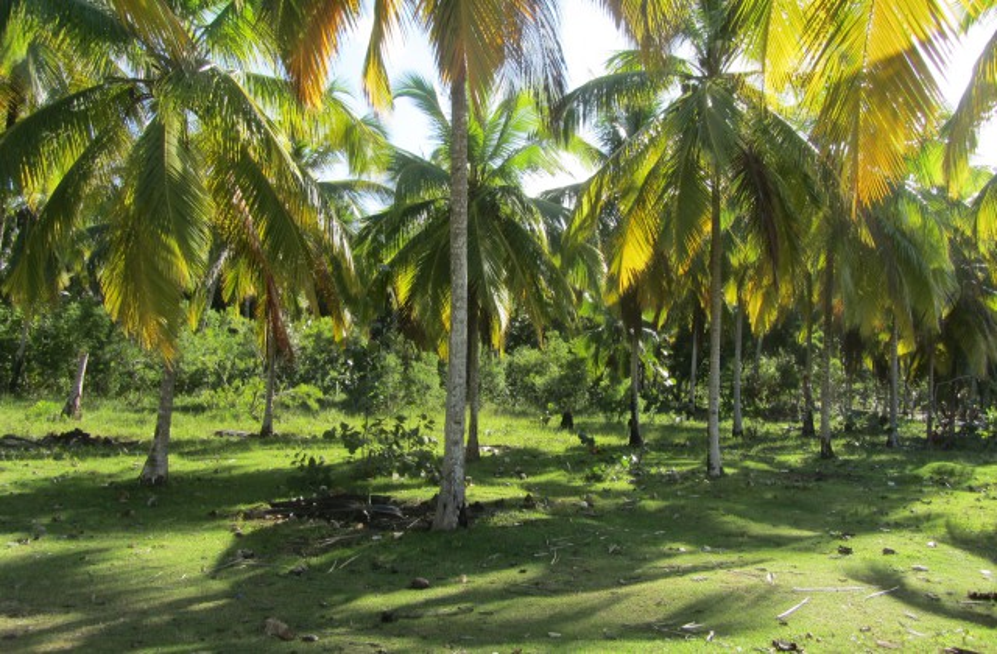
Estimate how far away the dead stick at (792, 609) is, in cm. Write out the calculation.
Opposite edges: (777, 619), (810, 598)
Physical span ≈ 32.0 cm
Span in the image = √((810 − 777)² + (619 − 598)²) = 39 px
Focal length ≈ 830 px
Distance = focal length × physical span ÷ span in the image = 830 × 32.0 ÷ 39 = 681.0 cm
